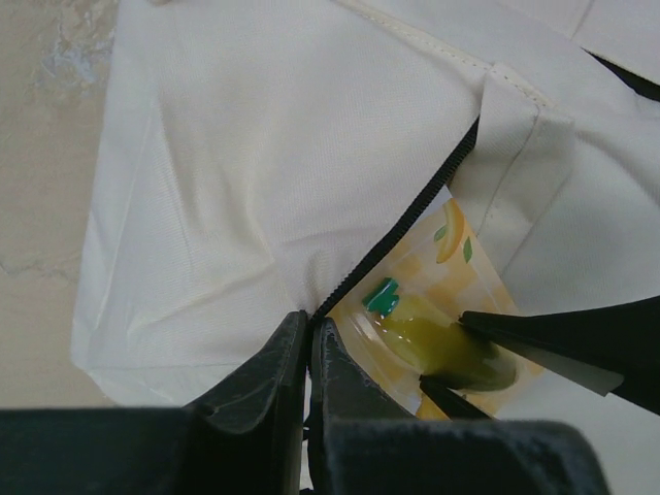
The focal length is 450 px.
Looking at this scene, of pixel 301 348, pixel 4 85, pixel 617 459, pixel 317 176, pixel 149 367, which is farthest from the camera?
pixel 4 85

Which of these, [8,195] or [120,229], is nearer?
[120,229]

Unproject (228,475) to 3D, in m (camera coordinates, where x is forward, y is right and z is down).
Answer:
(0.046, -0.011, 0.024)

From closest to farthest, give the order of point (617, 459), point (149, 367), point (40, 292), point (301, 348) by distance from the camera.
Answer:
point (301, 348) → point (617, 459) → point (149, 367) → point (40, 292)

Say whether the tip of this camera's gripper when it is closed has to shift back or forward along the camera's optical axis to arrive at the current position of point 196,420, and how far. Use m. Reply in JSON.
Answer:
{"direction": "back", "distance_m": 0.112}

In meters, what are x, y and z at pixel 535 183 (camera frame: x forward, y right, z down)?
(0.187, 0.087, -0.027)

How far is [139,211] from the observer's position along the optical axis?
243 mm

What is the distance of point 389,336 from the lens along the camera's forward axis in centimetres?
17.6

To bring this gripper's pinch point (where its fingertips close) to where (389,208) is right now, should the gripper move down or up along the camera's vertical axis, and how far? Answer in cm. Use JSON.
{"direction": "up", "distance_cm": 4.1}

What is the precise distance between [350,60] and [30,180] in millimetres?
262

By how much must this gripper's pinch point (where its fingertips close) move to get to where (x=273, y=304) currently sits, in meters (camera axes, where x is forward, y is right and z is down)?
(0.062, -0.021, 0.002)

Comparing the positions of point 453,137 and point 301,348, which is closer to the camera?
point 301,348

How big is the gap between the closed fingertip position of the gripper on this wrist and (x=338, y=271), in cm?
2.5

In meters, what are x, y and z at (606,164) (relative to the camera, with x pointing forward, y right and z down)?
(0.193, 0.122, -0.037)

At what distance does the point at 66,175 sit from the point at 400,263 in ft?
0.847

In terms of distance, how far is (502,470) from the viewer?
1.19 inches

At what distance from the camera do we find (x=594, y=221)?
20.2 cm

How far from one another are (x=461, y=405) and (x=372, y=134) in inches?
4.28

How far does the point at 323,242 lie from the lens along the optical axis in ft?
0.597

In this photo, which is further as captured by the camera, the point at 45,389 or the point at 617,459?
the point at 45,389

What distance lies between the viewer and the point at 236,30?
0.642 feet

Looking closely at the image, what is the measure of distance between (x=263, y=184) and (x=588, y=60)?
0.493ft

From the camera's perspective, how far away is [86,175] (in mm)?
313

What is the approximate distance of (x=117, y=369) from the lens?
0.932 ft

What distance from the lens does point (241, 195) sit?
209 mm

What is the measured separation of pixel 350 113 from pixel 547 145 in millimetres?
79

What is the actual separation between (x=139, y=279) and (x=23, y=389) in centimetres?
22.4
